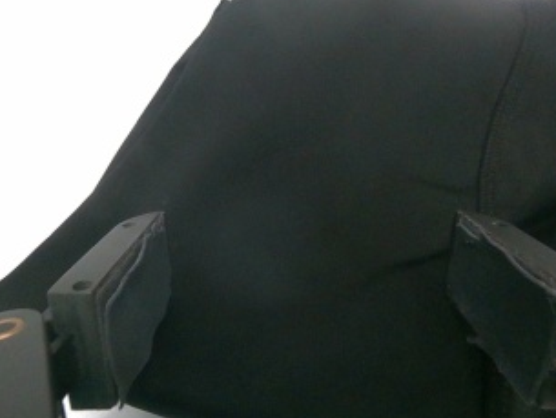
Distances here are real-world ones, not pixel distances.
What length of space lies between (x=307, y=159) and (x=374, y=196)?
29 millimetres

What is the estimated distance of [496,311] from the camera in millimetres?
82

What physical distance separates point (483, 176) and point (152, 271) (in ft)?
0.45

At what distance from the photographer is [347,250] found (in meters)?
0.14

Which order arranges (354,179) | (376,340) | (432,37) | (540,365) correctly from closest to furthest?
1. (540,365)
2. (376,340)
3. (354,179)
4. (432,37)

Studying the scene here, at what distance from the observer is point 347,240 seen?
0.14 metres

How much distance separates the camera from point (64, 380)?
63mm

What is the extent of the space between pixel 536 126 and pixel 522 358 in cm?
13.6

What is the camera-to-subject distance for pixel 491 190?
0.531 ft

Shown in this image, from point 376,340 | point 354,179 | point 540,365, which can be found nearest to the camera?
point 540,365

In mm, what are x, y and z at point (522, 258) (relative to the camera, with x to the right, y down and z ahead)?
(47, 9, 76)

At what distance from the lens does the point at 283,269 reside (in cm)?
13.3

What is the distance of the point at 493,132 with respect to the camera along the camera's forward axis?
169 millimetres

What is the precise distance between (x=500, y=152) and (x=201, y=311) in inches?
5.39

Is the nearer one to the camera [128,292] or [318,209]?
[128,292]

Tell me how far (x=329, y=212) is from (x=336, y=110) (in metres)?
0.04

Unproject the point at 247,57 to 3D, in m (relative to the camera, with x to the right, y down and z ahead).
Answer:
(-0.013, -0.061, 0.161)

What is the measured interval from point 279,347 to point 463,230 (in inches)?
2.49

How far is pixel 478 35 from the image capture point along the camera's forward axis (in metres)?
0.18

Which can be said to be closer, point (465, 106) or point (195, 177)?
point (195, 177)

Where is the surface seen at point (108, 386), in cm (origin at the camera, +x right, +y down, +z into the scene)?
(-3.0, 3.1, 6.8)

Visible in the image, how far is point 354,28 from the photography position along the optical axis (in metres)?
0.17
